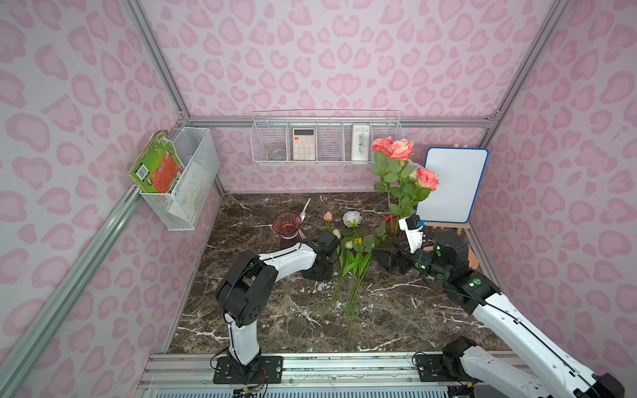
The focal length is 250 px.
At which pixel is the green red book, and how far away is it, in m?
(157, 167), 0.727 m
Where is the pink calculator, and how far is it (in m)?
(304, 139), 0.955 m
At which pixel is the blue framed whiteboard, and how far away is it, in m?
(460, 171), 0.903 m
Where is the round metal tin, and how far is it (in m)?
(277, 154), 0.950 m
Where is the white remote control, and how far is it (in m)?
(360, 138), 0.938 m
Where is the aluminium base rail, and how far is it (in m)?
(386, 370), 0.760 m
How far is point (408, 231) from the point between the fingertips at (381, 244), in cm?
11.2
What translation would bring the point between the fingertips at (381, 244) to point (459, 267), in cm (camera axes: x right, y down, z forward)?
13.9, 2.9, -17.0
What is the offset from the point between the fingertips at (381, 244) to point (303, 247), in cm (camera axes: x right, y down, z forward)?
-22.2, -0.1, -5.8
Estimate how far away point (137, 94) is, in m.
0.739
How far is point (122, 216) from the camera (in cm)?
64.2
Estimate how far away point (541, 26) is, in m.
0.751
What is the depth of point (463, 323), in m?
0.836
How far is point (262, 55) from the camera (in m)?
0.821
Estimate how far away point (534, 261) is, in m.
0.834
